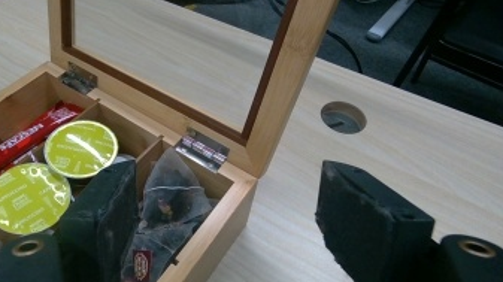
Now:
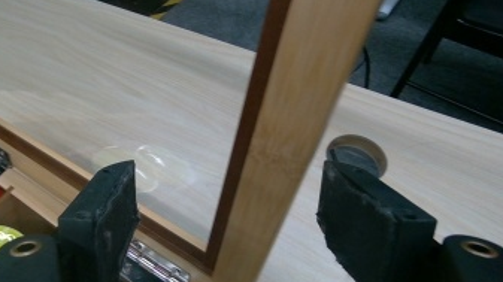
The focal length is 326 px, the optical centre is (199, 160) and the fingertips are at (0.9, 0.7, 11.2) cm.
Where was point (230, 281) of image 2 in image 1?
[258, 146]
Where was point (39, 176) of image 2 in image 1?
[120, 93]
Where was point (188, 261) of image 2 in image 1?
[229, 138]
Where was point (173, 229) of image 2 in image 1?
[220, 120]
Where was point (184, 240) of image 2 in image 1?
[227, 126]
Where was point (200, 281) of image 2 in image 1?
[236, 152]
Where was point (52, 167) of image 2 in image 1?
[132, 83]
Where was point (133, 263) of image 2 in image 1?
[188, 148]
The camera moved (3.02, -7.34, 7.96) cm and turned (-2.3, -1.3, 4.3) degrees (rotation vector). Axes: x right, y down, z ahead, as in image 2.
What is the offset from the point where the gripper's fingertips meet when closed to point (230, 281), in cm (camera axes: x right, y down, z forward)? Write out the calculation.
In image 1: (258, 146)
Lens distortion: small
Corrected for the turn = (258, 146) rotated by (2.3, 1.3, -4.3) degrees = (264, 128)
Parallax in y = 128 - 281 = -153 px
Pixels from centre = 128 - 160 = -32 px
Depth = (focal length * move down - pixels from centre * move ahead) / parallax = (326 * (-7.34) - (-32) * 7.96) / (-153) = (-2392.84 - (-254.72)) / (-153) = -2138.12 / (-153) = 14.0 cm
Right of the camera = (x - centre x) * depth / focal length = (230 - 199) * 14.0 / 326 = 1.3 cm
Down from the camera = (y - centre y) * depth / focal length = (281 - 160) * 14.0 / 326 = 5.2 cm
Offset = (right, down, depth) - fingertips = (1.3, 5.2, 14.0) - (0.9, 0.7, 11.2) = (0.4, 4.5, 2.8) cm
If I closed now, would that point be between the fingertips? no
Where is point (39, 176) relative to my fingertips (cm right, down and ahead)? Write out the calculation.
In image 1: (120, 93)
Lens distortion: small
Corrected for the turn = (120, 93) rotated by (2.3, 1.3, -4.3) degrees = (122, 86)
Parallax in y = 86 - 176 = -90 px
Pixels from centre = 86 - 160 = -74 px
Depth = (focal length * move down - pixels from centre * move ahead) / parallax = (326 * (-7.34) - (-74) * 7.96) / (-90) = (-2392.84 - (-589.04)) / (-90) = -1803.8 / (-90) = 20.0 cm
Right of the camera = (x - centre x) * depth / focal length = (39 - 199) * 20.0 / 326 = -9.8 cm
Down from the camera = (y - centre y) * depth / focal length = (176 - 160) * 20.0 / 326 = 1.0 cm
Offset = (right, down, depth) - fingertips = (-9.8, 1.0, 20.0) - (0.9, 0.7, 11.2) = (-10.7, 0.3, 8.8) cm
If I closed now, would that point be between the fingertips? no
